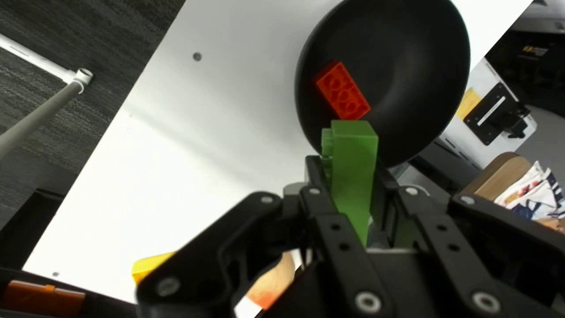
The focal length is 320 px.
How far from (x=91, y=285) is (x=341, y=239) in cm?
41.6

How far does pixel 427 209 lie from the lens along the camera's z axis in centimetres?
11.3

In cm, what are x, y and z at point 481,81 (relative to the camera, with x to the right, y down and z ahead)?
(55.1, -21.9, 90.1)

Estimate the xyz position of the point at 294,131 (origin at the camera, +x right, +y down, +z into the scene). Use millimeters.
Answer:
(12, -33, 365)

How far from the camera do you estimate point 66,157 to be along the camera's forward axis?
105.3 centimetres

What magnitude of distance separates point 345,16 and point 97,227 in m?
0.345

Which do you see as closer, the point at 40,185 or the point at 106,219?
the point at 106,219

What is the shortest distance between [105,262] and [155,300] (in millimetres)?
372

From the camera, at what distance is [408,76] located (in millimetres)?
349

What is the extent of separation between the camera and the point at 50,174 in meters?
1.064

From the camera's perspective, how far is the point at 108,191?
34.9 centimetres

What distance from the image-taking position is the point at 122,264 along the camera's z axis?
392 millimetres

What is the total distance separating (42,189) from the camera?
1.079 m

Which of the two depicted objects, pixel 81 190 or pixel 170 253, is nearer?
pixel 81 190

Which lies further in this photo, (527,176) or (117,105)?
(117,105)

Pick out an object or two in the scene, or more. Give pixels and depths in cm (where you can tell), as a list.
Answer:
- red block (342, 90): 32.3 cm
- black bowl (410, 57): 34.1 cm
- yellow block (149, 266)
- green block (355, 152): 16.0 cm

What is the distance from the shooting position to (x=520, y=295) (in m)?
0.079

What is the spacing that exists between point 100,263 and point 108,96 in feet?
2.524
